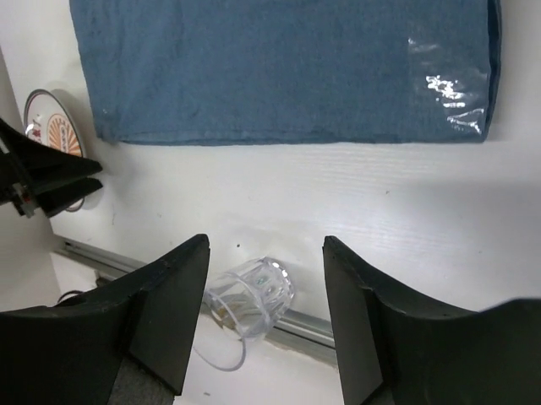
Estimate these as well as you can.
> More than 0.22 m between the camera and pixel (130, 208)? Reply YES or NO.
YES
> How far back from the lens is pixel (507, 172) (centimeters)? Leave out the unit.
20.9
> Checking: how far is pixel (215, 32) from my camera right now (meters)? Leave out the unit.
0.303
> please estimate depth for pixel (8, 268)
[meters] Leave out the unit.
0.655
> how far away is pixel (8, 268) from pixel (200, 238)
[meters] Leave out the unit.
0.735
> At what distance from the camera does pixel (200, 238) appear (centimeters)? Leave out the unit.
13.6
